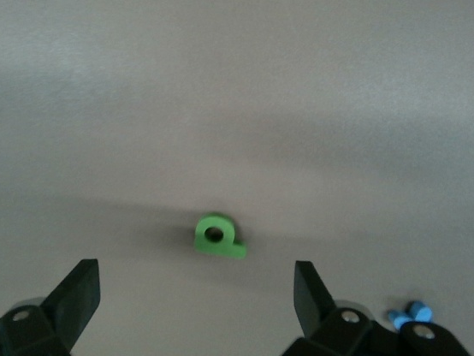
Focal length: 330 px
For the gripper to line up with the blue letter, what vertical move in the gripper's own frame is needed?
down 4.3 centimetres
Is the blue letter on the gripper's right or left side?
right
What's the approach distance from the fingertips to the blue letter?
4.1 centimetres
